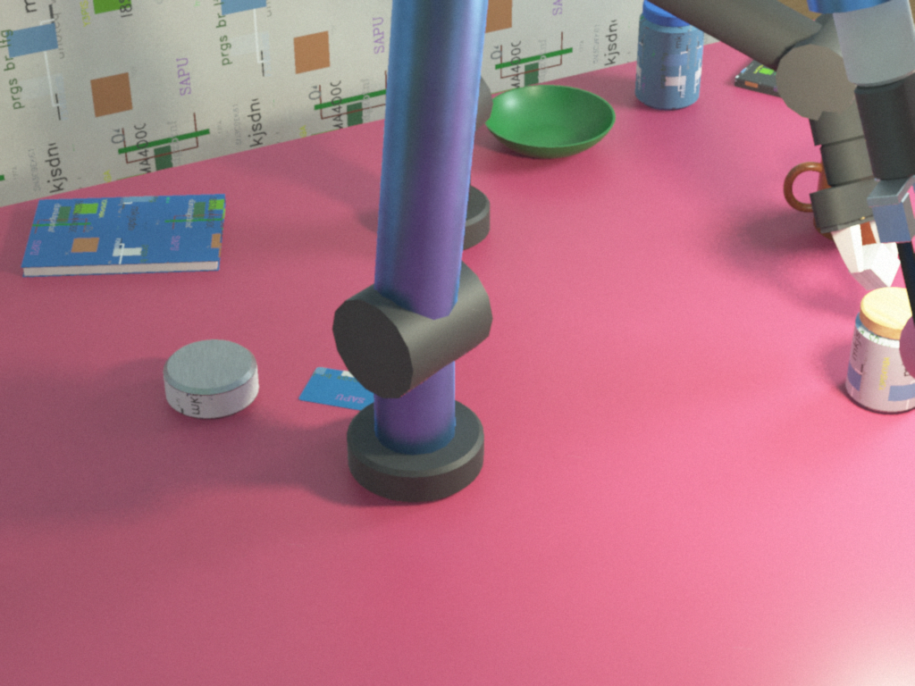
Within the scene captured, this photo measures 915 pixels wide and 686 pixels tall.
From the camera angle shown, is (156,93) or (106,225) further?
(156,93)

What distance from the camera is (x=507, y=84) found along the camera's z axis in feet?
8.269

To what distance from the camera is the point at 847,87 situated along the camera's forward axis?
1606mm

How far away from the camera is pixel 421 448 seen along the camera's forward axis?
1510mm

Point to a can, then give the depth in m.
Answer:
(211, 379), 1.604 m

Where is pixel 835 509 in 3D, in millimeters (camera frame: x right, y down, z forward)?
(320, 141, 1506)

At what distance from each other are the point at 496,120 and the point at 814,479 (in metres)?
0.679

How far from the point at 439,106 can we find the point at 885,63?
1.248 feet

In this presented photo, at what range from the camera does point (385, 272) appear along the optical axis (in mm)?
1414

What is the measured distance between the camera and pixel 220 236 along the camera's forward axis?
1849 millimetres

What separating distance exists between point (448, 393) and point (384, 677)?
0.262 m

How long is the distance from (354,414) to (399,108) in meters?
0.389

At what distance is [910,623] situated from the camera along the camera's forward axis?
1394 mm

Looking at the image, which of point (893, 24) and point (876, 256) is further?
point (876, 256)

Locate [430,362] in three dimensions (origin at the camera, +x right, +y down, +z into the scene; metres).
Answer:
(-0.022, 0.016, 1.437)

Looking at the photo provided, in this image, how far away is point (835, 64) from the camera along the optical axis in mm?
1599

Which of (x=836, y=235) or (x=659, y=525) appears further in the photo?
(x=836, y=235)

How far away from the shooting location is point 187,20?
2.246 meters

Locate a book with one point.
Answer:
(125, 236)
